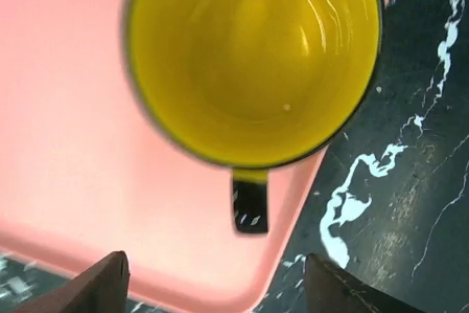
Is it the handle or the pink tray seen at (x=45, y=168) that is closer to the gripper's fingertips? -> The handle
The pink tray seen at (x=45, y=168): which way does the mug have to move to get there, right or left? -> Left
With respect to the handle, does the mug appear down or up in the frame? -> Up
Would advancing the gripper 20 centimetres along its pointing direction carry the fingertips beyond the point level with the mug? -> Yes
